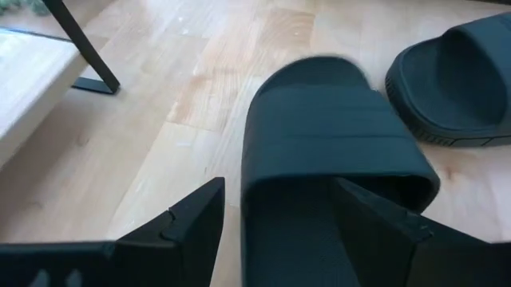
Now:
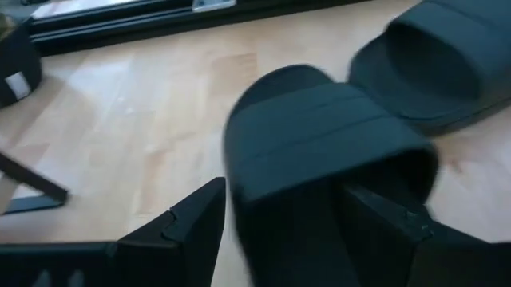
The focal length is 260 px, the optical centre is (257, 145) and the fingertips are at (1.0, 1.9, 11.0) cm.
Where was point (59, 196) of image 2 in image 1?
[112, 86]
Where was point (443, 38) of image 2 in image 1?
[493, 60]
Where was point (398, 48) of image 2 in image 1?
[448, 56]
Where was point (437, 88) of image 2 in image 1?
[465, 105]
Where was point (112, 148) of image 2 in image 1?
[163, 60]
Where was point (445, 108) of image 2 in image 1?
[464, 123]
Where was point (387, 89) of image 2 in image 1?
[420, 91]
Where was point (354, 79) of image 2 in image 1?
[395, 74]
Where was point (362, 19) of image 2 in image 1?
[431, 15]
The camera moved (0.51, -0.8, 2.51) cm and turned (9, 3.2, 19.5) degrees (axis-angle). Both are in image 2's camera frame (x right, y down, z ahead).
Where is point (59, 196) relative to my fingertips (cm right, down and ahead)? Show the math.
Same point in image 1: (112, 86)
Lens distortion: small
Without the rotation = (112, 86) rotated by (-9, -3.2, -19.5) degrees = (89, 181)
Disparity in x = 89 − 59 = 30 px
Pixels from centre = 89 − 257 = -168 px
Depth = (focal length × move right − pixels from centre × move ahead) ÷ disparity = (260 × 0.51 − (-168) × 2.51) ÷ 30 = (132.6 − (-421.68)) ÷ 30 = 554.28 ÷ 30 = 18.5 cm
Right of the camera ≈ -14.3 cm
Down from the camera ≈ 3.7 cm
Offset = (right, down, depth) − fingertips = (-14.3, 3.7, 18.5) − (1.0, 1.9, 11.0) = (-15.3, 1.8, 7.5) cm
Between the fingers? no
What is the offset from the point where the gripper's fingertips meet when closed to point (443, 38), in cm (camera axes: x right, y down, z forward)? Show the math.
Same point in image 1: (493, 60)
Lens distortion: small
Without the rotation = (493, 60) rotated by (-9, -3.2, -19.5) degrees = (425, 42)
Disparity in x = 425 − 443 = -18 px
Pixels from centre = 425 − 257 = 168 px
Depth = (focal length × move right − pixels from centre × move ahead) ÷ disparity = (260 × 0.51 − 168 × 2.51) ÷ (-18) = (132.6 − 421.68) ÷ (-18) = -289.08 ÷ (-18) = 16.1 cm
Right of the camera ≈ 11.7 cm
Down from the camera ≈ -6.7 cm
Offset = (right, down, depth) − fingertips = (11.7, -6.7, 16.1) − (1.0, 1.9, 11.0) = (10.7, -8.6, 5.1) cm
Between the fingers? no
